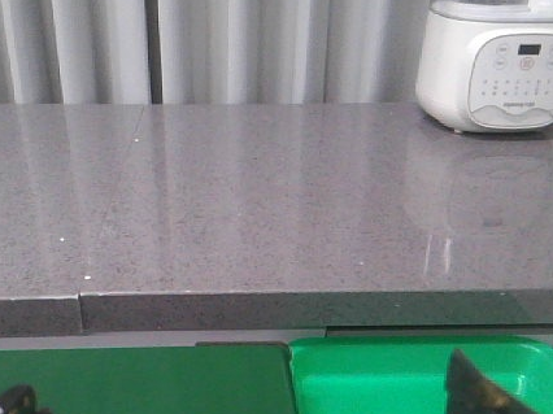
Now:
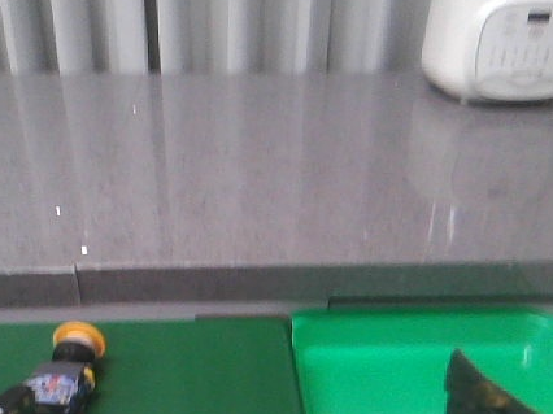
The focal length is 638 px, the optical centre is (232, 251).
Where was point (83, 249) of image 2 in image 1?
[87, 278]
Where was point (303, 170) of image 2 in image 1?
[301, 199]
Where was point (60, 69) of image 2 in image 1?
[63, 98]
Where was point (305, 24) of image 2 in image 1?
[303, 55]
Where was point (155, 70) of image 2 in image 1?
[156, 100]
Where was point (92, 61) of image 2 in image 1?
[95, 91]
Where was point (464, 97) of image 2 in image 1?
[457, 127]
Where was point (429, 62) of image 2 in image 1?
[423, 93]
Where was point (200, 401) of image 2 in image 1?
out of view
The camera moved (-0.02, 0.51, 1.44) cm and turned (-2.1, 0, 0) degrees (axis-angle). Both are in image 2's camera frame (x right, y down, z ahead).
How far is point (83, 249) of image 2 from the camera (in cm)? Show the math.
Match in image 1: (87, 278)
Lens distortion: small
Corrected for the turn = (87, 278) rotated by (2.1, 0, 0) degrees = (87, 255)
Shift in y = 255 - 249 = 6 px, too small to triangulate
Depth ≈ 58.0 cm
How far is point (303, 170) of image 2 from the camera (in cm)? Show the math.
Match in image 1: (301, 199)
Lens distortion: small
Corrected for the turn = (301, 199) rotated by (2.1, 0, 0) degrees = (301, 175)
Shift in y = 175 - 170 = 5 px, too small to triangulate
Depth ≈ 74.2 cm
